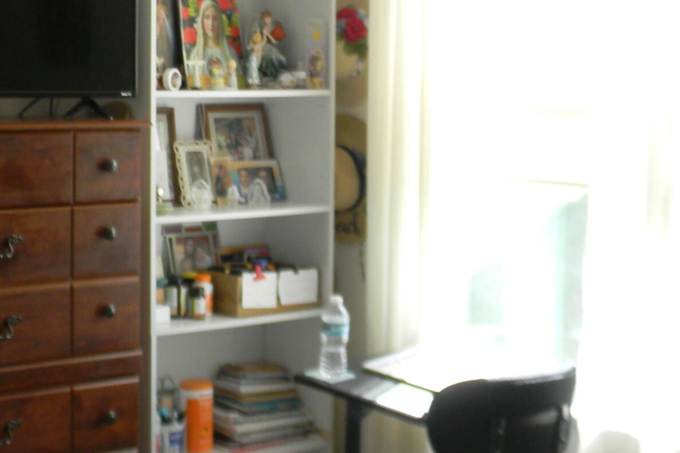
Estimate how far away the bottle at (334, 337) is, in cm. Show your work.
Edges: (334, 294), (334, 380)
Actual size ≈ 21.9 cm
Size in the image = 380 - 294 = 86 px
Focal length ≈ 1400 px
Depth = focal length × actual size / size in the image = 1400 × 21.9 / 86 = 356.5 cm
